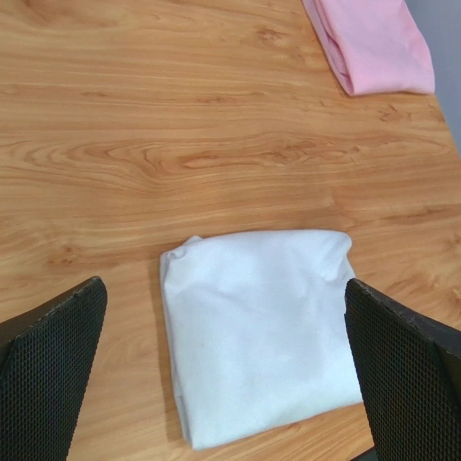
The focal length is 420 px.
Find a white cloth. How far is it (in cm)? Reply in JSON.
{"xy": [253, 283], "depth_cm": 42.9}
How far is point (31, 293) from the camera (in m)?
0.35
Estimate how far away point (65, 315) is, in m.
0.11
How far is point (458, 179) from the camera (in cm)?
71.7
